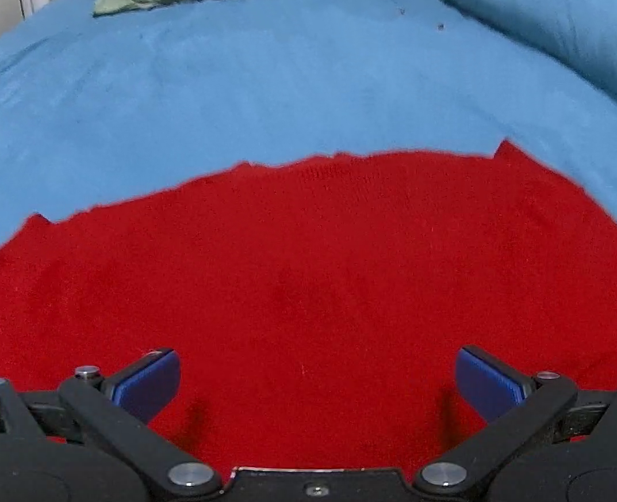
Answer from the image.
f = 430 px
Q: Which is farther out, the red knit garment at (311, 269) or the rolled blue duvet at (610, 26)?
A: The rolled blue duvet is the more distant one.
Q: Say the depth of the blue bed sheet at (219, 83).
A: Looks like 17.7 inches.
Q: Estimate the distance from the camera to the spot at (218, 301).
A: The depth is 8.6 inches.
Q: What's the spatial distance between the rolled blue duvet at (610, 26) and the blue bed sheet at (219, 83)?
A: roughly 20.8 inches
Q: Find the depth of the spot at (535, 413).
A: I'd say 3.0 inches.
